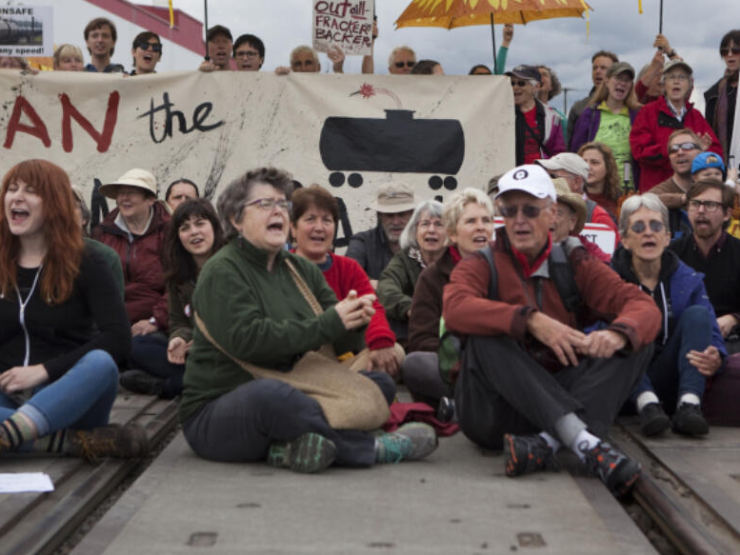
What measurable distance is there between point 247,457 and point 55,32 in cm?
1856

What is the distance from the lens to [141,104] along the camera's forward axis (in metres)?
8.89

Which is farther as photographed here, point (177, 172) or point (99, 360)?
point (177, 172)

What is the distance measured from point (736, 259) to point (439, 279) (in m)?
1.66

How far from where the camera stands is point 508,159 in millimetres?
8720

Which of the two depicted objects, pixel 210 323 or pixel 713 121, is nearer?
pixel 210 323

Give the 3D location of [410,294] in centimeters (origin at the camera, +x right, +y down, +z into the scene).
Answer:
(23, 10, 649)

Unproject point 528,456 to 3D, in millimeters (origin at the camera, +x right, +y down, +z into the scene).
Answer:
(601, 680, 4322)

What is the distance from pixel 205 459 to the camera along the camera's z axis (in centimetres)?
463

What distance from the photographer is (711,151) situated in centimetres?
762

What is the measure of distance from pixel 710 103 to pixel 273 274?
550 cm

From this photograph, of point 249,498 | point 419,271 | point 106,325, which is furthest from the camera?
point 419,271

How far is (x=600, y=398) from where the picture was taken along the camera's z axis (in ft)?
14.6

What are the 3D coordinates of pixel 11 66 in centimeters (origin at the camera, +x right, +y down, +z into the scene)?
(-291, -172, 922)

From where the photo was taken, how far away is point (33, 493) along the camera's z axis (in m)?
4.04

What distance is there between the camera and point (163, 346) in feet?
21.1

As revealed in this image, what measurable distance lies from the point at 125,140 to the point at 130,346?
14.4ft

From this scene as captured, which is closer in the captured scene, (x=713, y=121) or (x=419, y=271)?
(x=419, y=271)

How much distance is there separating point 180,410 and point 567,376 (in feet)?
5.25

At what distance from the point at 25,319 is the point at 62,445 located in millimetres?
535

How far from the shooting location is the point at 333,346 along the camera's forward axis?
4.75 m

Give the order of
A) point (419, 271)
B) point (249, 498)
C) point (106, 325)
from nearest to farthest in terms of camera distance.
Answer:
1. point (249, 498)
2. point (106, 325)
3. point (419, 271)

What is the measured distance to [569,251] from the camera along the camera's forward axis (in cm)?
473
